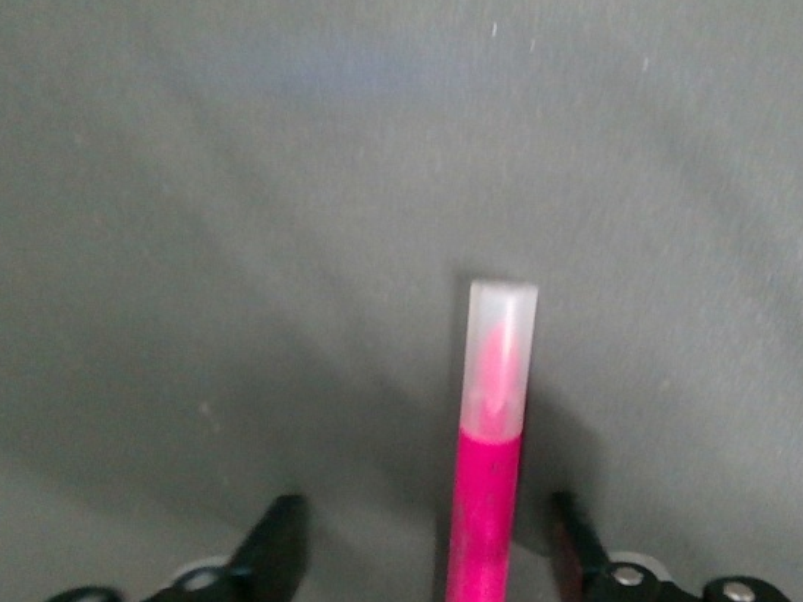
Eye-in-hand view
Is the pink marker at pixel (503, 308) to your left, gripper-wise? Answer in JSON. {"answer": false}
